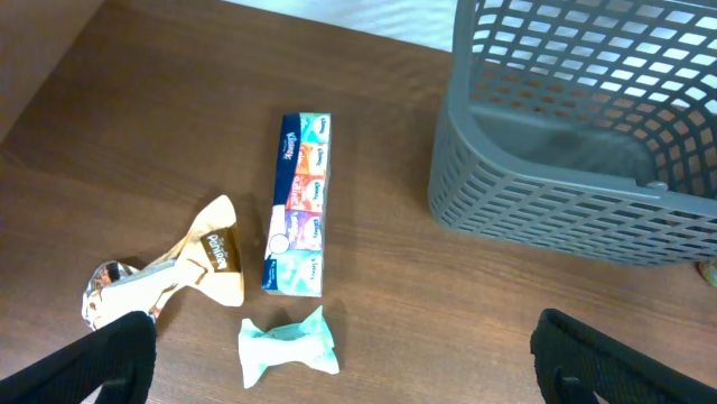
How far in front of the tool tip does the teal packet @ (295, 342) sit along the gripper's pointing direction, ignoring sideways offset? 244mm
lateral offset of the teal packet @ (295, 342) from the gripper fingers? 77mm left
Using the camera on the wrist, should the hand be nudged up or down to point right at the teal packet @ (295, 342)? down
